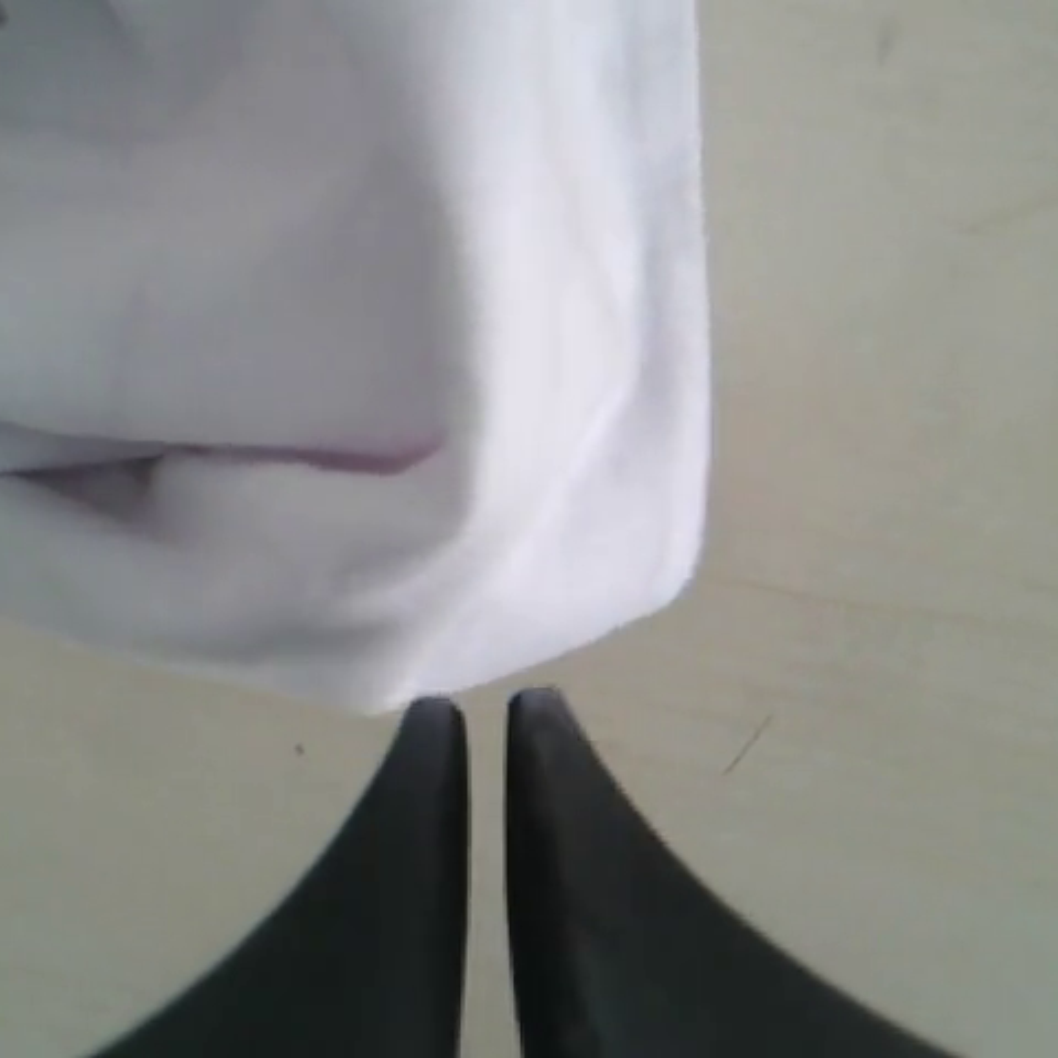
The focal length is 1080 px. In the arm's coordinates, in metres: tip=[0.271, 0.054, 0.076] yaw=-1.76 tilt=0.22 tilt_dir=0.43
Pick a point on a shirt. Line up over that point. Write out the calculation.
Shirt: at (331, 441)
Going straight down, the gripper lands at: (524, 601)
Error right in the picture ≈ -0.034 m
Error up in the picture ≈ 0.027 m
Picture right, in the arm's axes = (cos(yaw), sin(yaw)) = (cos(-1.76), sin(-1.76)) = (-0.188, -0.982)
Picture up, in the arm's axes = (-sin(yaw), cos(yaw)) = (0.982, -0.188)
Move = error right · picture right + error up · picture up = -0.034 · (-0.188, -0.982) + 0.027 · (0.982, -0.188) = (0.033, 0.028) m
Goal = tip + move = (0.271, 0.054) + (0.033, 0.028) = (0.304, 0.082) m
Distance to move = √(0.033² + 0.028²) = 0.043 m
Lined up before moving (within 0.02 m)? 0.043 ≥ 0.02, so no
